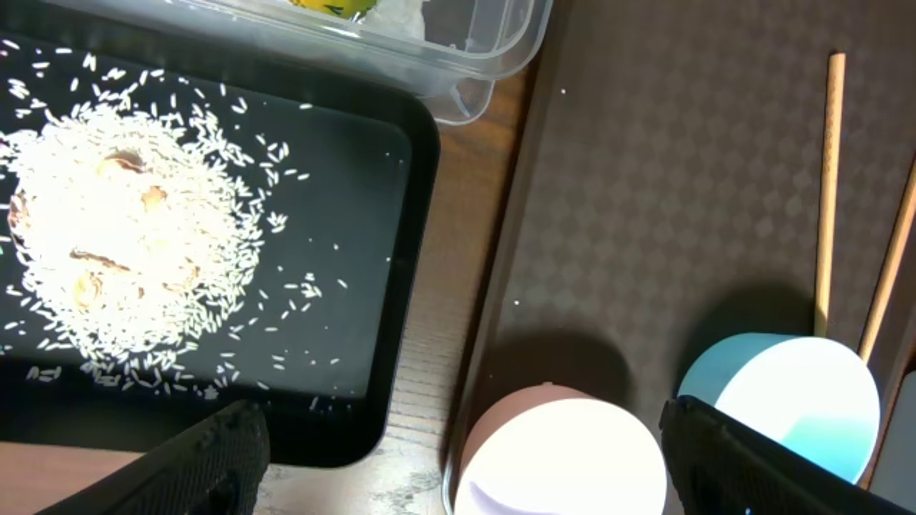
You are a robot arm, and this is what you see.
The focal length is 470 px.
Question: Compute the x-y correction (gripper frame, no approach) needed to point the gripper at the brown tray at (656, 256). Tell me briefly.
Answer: Move 122 millimeters to the right and 54 millimeters down.

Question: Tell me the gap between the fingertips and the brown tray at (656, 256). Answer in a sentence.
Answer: The Euclidean distance from the gripper fingertips to the brown tray at (656, 256) is 232 millimeters.

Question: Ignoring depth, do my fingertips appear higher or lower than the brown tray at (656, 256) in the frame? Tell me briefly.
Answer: The fingertips are lower in the frame.

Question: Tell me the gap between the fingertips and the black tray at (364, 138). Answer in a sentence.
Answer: The Euclidean distance from the gripper fingertips to the black tray at (364, 138) is 189 millimeters.

